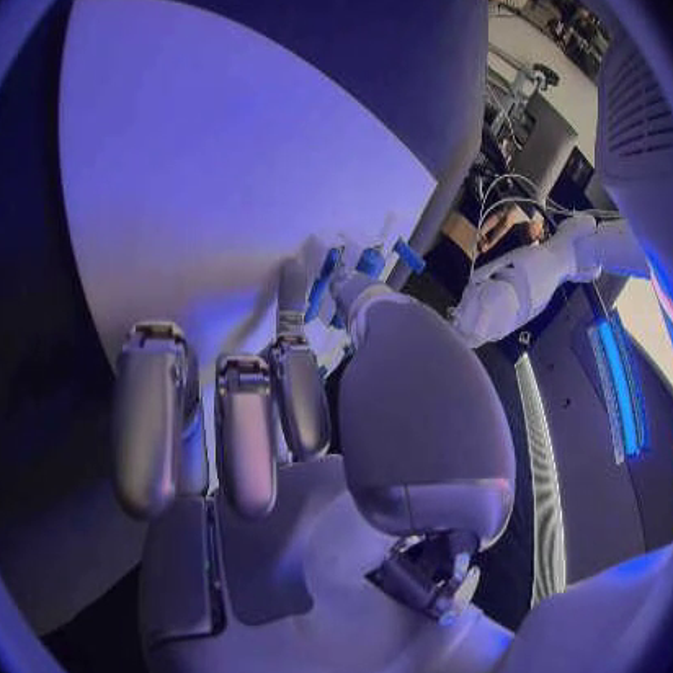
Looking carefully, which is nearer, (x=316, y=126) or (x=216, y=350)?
(x=316, y=126)

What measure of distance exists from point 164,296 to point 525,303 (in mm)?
473

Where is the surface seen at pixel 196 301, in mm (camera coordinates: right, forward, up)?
(-59, 82, 12)

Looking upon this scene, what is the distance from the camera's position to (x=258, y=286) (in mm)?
113

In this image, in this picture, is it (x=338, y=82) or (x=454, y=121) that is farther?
(x=454, y=121)

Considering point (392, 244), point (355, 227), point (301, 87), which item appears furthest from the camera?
point (392, 244)

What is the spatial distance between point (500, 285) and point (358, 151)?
349 millimetres

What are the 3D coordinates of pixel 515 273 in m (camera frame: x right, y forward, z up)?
(0.325, 0.320, 0.088)

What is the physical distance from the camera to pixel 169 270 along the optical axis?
0.208 ft

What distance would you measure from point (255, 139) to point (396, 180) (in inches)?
5.76

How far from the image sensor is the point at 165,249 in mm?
58

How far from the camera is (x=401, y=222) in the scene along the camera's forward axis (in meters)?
0.251

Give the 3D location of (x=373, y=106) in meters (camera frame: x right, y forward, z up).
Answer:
(0.021, 0.095, 0.100)

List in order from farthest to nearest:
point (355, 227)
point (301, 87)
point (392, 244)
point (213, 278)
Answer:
point (392, 244), point (355, 227), point (213, 278), point (301, 87)

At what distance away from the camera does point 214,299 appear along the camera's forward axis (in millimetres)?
91

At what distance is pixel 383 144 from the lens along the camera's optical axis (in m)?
0.124

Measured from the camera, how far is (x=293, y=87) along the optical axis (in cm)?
5.9

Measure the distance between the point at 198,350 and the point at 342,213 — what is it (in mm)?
109

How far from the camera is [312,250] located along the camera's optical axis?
0.440 feet

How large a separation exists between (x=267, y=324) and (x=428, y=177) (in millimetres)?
250

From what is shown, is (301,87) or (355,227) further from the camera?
(355,227)

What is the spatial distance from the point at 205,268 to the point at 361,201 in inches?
4.51

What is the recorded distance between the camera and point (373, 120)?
4.00 inches
